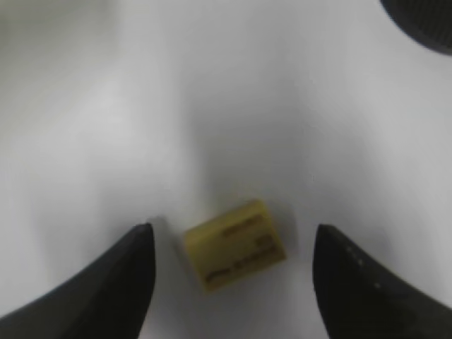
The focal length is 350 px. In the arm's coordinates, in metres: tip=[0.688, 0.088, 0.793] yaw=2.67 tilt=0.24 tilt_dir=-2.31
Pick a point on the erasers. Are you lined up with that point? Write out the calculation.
Erasers: at (235, 244)
Going straight down, the gripper lands at: (232, 245)
Error right in the picture: about 0.002 m
Error up in the picture: about 0.001 m
Picture right, in the arm's axes = (cos(yaw), sin(yaw)) = (cos(2.67), sin(2.67)) = (-0.891, 0.454)
Picture up, in the arm's axes = (-sin(yaw), cos(yaw)) = (-0.454, -0.891)
Move = error right * picture right + error up * picture up = 0.002 * (-0.891, 0.454) + 0.001 * (-0.454, -0.891) = (-0.002, 0.000) m
New position = tip + move = (0.688, 0.088) + (-0.002, 0.000) = (0.686, 0.088) m
Length of the move = sqrt((-0.002)^2 + 0.000^2) = 0.002 m
Lined up (within 0.02 m)? 0.002 < 0.02, so yes
